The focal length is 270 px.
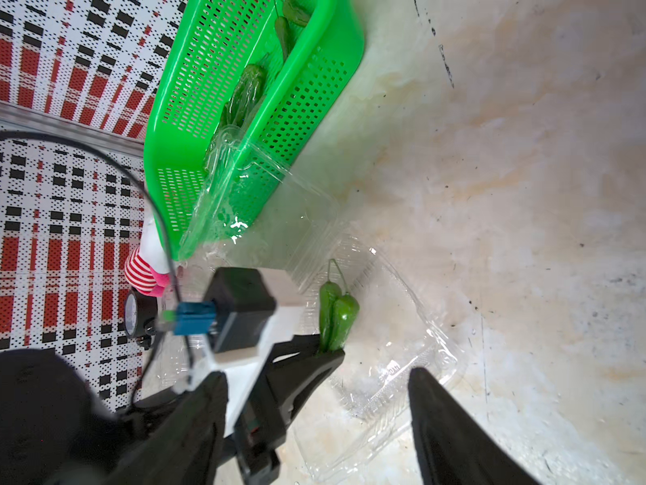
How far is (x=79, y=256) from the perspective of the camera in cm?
64.1

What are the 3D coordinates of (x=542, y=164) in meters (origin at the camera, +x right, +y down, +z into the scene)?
(0.153, -0.051, 0.195)

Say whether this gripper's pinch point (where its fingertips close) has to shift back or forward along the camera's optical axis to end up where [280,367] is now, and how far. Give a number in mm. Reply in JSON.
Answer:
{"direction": "forward", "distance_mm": 105}

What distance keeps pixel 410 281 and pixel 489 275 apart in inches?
2.39

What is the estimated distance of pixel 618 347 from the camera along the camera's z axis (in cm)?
16.9

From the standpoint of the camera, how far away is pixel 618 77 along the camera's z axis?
0.573 ft

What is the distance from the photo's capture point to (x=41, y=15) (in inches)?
16.27

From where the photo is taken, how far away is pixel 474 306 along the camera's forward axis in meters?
0.217

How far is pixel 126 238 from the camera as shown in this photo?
721 mm

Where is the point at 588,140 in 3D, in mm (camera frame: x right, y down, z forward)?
(171, -62, 182)

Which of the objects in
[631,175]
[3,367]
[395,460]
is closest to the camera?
[3,367]

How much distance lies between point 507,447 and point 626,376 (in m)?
0.084

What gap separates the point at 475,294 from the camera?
21.7 centimetres

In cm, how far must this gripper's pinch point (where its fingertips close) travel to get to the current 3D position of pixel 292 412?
15.0

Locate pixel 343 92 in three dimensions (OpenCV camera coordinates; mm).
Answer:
(23, -160, 310)

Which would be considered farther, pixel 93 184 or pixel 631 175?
pixel 93 184

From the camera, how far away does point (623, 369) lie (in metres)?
0.167

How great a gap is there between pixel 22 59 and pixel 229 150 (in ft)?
1.851

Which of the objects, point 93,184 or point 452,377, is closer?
point 452,377

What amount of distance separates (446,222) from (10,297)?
2.727 feet

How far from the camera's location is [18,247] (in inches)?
22.29

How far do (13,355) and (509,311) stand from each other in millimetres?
283

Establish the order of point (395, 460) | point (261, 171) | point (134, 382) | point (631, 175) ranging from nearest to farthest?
point (631, 175) < point (395, 460) < point (261, 171) < point (134, 382)

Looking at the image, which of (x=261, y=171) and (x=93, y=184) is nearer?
(x=261, y=171)

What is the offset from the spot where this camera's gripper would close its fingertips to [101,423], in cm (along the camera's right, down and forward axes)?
(-9.9, 2.9, 2.7)

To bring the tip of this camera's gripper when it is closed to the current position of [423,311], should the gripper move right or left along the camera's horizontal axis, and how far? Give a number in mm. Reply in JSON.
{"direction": "right", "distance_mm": 90}

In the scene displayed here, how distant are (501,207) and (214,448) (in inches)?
8.89
